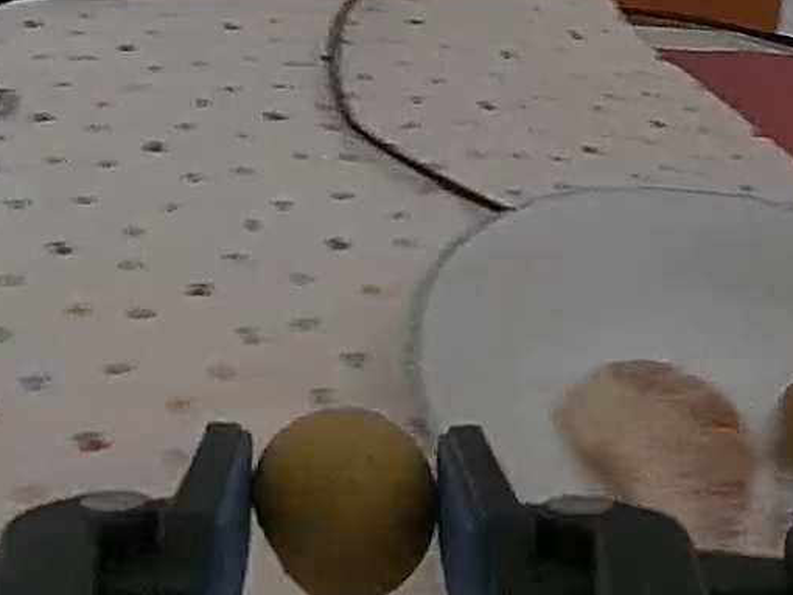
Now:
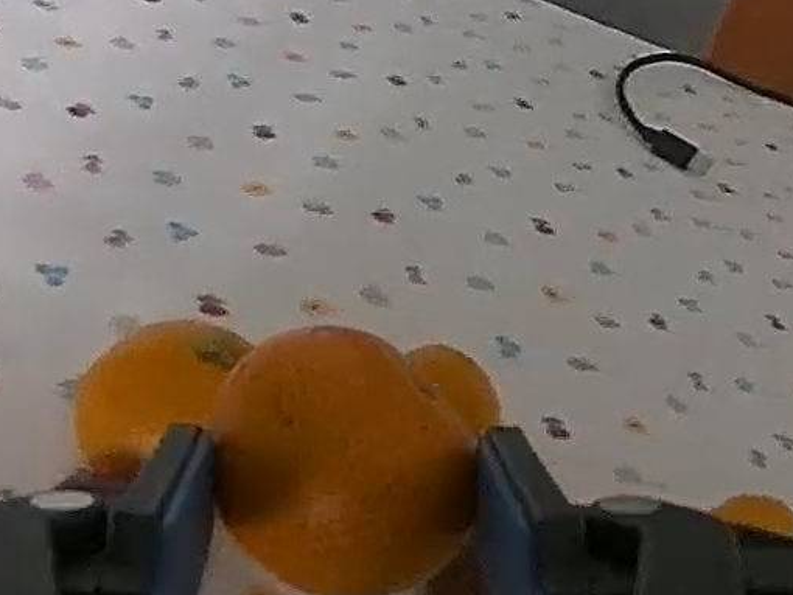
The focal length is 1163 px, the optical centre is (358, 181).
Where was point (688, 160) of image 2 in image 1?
out of view
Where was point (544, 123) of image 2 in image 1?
out of view
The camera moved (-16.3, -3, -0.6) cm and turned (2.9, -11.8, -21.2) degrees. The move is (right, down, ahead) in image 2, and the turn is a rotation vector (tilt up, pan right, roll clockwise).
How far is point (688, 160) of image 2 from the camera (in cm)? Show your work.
Same point in image 1: out of view, so can't triangulate
Depth ~ 43.9 cm
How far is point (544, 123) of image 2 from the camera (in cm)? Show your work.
Same point in image 1: out of view, so can't triangulate
Depth ~ 42.3 cm
